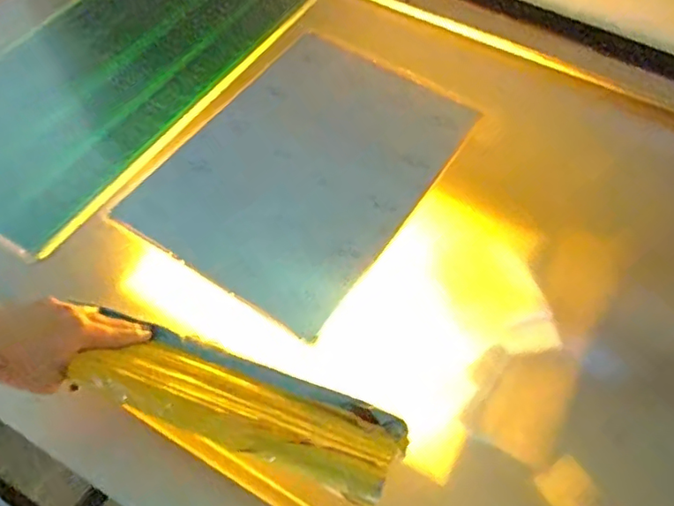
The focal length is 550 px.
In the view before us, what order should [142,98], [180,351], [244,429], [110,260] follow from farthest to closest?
[142,98] > [110,260] > [180,351] > [244,429]

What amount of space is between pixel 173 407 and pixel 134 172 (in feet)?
1.267

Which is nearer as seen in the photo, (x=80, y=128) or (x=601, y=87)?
(x=80, y=128)

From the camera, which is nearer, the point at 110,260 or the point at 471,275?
the point at 110,260

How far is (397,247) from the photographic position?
33.62 inches

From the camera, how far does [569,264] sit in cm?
96.5

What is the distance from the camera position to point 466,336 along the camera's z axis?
2.839 ft

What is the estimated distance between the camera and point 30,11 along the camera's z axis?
1019mm

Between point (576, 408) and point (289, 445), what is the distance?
1.969 ft

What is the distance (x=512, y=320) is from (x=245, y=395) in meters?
0.480

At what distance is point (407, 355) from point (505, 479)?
225 millimetres

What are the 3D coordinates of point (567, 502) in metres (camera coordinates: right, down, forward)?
(0.321, 0.347, 0.752)

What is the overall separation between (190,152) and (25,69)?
0.295 metres

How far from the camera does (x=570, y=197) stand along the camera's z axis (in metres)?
0.976

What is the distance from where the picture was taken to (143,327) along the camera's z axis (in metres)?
0.611

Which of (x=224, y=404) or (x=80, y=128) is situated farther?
(x=80, y=128)

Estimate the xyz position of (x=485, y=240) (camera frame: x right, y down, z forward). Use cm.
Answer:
(23.6, -2.0, 86.5)

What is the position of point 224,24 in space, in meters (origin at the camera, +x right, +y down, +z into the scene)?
(-0.188, -0.383, 0.925)

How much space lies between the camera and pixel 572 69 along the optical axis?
940 millimetres

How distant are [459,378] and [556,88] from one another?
53.5 cm

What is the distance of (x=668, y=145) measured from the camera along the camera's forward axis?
34.47 inches

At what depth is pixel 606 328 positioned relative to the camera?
0.898 meters

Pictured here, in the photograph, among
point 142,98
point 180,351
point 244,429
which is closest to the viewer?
point 244,429
